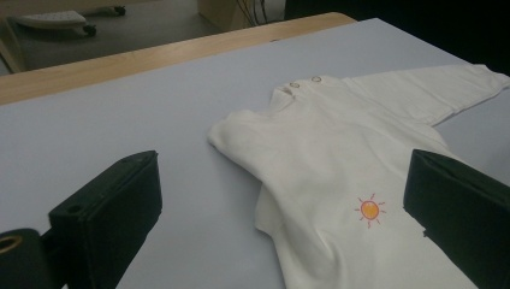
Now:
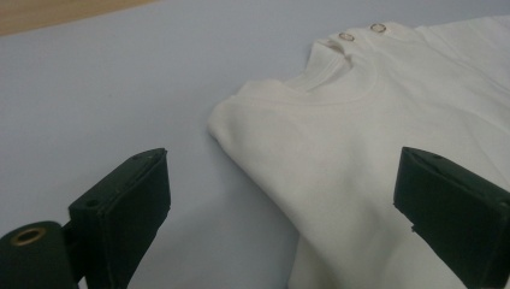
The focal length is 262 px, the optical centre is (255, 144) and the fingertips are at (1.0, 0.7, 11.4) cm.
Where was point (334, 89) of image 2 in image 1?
[284, 115]
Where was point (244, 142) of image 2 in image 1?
[229, 142]
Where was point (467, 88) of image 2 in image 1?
[369, 114]
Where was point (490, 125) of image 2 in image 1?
[380, 135]
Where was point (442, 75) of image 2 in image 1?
[354, 106]
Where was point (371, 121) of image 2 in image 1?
[304, 131]
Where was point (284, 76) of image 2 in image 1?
[255, 109]
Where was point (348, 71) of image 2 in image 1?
[293, 105]
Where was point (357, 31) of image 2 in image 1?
[302, 81]
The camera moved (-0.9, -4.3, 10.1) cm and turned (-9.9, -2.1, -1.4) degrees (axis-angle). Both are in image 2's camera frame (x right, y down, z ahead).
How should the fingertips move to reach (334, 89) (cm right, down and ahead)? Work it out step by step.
Same point in image 1: (284, 115)
Lens distortion: small
Without the rotation = (284, 115) rotated by (9.9, 2.1, 1.4) degrees = (296, 68)
Parallax in x = 296 - 334 = -38 px
Pixels from centre = 296 - 255 = 41 px
Depth = (focal length * move right - pixels from centre * move ahead) / parallax = (262 * (-0.9) - 41 * 10.1) / (-38) = (-235.8 - 414.1) / (-38) = -649.9 / (-38) = 17.1 cm
Right of the camera = (x - centre x) * depth / focal length = (334 - 255) * 17.1 / 262 = 5.2 cm
Down from the camera = (y - centre y) * depth / focal length = (89 - 144) * 17.1 / 262 = -3.6 cm
From the fingertips = (right, down, depth) - fingertips = (5.2, -3.6, 17.1) - (1.0, 0.7, 11.4) = (4.2, -4.3, 5.7) cm
Between the fingers? no
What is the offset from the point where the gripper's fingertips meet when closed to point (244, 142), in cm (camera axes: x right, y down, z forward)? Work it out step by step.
Same point in image 1: (229, 142)
Lens distortion: small
Without the rotation = (229, 142) rotated by (9.9, 2.1, 1.4) degrees = (239, 96)
Parallax in y = 96 - 142 = -46 px
Pixels from centre = 96 - 144 = -48 px
Depth = (focal length * move down - pixels from centre * move ahead) / parallax = (262 * (-4.3) - (-48) * 10.1) / (-46) = (-1126.6 - (-484.8)) / (-46) = -641.8 / (-46) = 14.0 cm
Right of the camera = (x - centre x) * depth / focal length = (244 - 255) * 14.0 / 262 = -0.6 cm
Down from the camera = (y - centre y) * depth / focal length = (142 - 144) * 14.0 / 262 = -0.1 cm
From the fingertips = (right, down, depth) - fingertips = (-0.6, -0.1, 14.0) - (1.0, 0.7, 11.4) = (-1.6, -0.8, 2.6) cm
Between the fingers? no
